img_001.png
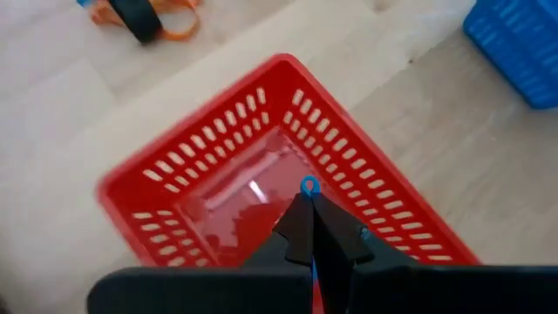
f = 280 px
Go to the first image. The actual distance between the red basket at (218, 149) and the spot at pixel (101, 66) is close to 11 centimeters.
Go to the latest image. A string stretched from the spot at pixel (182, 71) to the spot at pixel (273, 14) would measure 8 centimeters.
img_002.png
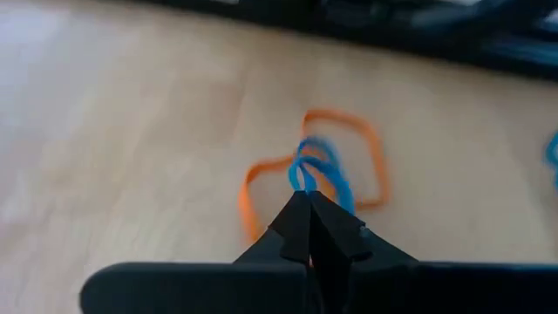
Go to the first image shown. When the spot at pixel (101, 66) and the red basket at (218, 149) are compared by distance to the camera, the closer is the red basket at (218, 149).
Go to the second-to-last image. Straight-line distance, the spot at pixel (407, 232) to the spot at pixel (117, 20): 24 centimeters.
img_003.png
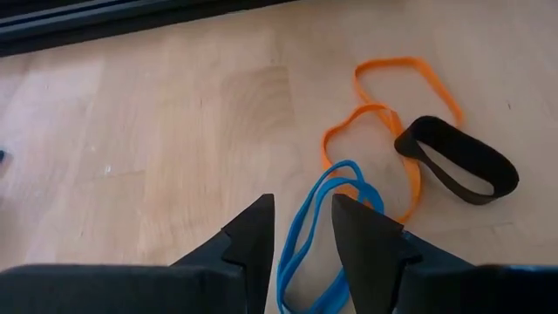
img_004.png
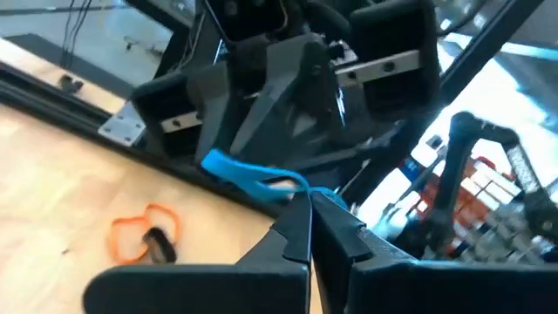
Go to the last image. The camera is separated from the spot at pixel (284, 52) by 14 centimeters.
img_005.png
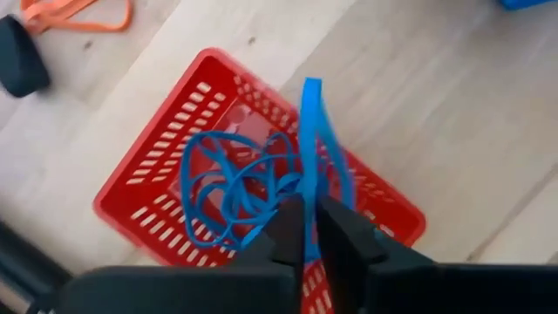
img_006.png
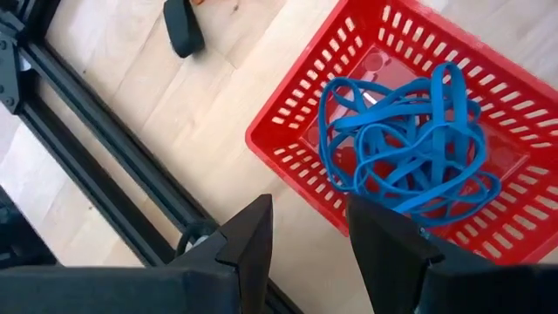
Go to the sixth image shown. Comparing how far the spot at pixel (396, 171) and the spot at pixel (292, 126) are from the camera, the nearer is the spot at pixel (396, 171).
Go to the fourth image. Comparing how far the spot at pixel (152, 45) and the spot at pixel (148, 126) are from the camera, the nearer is the spot at pixel (148, 126).
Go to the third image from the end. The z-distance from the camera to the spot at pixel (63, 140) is 39 centimeters.
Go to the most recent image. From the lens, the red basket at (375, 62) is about 19 centimeters away.
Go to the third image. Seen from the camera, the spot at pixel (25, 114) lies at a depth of 21 centimeters.
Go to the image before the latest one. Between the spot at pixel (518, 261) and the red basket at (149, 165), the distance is 28 centimeters.
